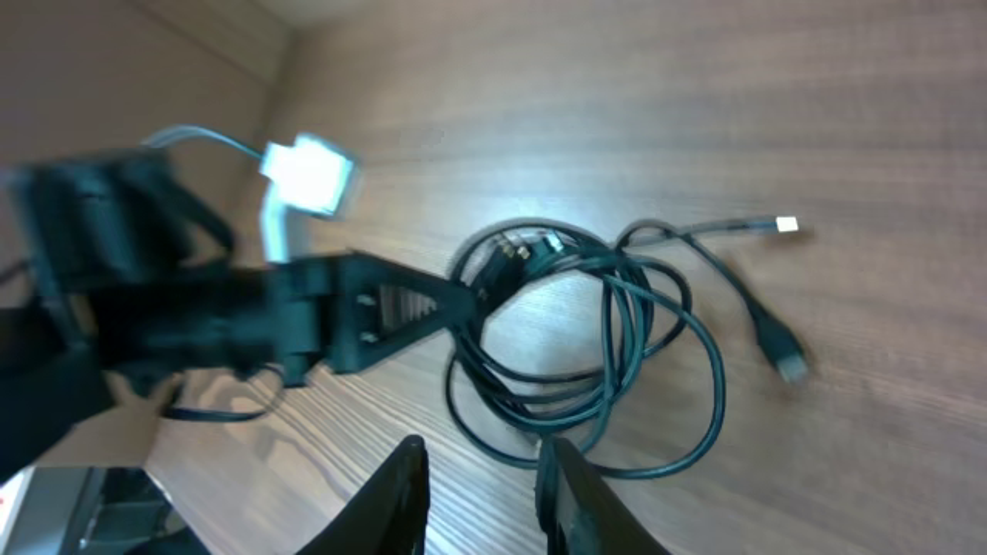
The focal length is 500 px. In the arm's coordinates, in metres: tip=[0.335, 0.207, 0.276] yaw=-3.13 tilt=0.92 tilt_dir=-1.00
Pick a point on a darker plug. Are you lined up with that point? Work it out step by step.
Darker plug: pixel (787, 363)
Going straight down, the gripper lands at: (742, 444)
Offset right in the image ≈ 0.034 m
Offset up in the image ≈ 0.049 m
Image right, in the arm's axes = (cos(yaw), sin(yaw)) = (cos(-3.13), sin(-3.13)) = (-1.000, -0.012)
Image up, in the arm's axes = (-sin(yaw), cos(yaw)) = (0.012, -1.000)
Move = offset right × image right + offset up × image up = 0.034 × (-1.000, -0.012) + 0.049 × (0.012, -1.000) = (-0.033, -0.049) m
Goal = tip + move = (0.335, 0.207) + (-0.033, -0.049) = (0.302, 0.158) m
Length of the move = √((-0.033)² + (-0.049)²) = 0.059 m
Lined up (within 0.02 m)? 0.059 ≥ 0.02, so no
